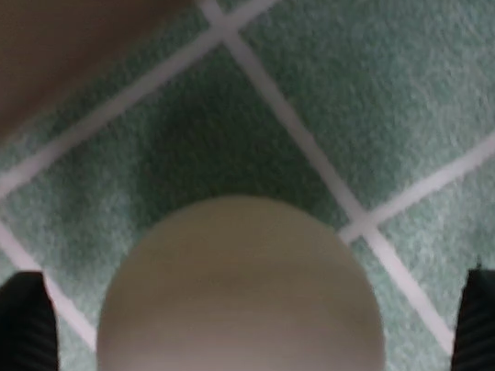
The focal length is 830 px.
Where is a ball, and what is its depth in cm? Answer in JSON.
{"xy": [240, 350], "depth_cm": 9.8}
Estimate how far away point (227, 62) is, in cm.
12.5
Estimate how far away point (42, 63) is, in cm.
11.8
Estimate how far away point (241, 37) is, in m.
0.124
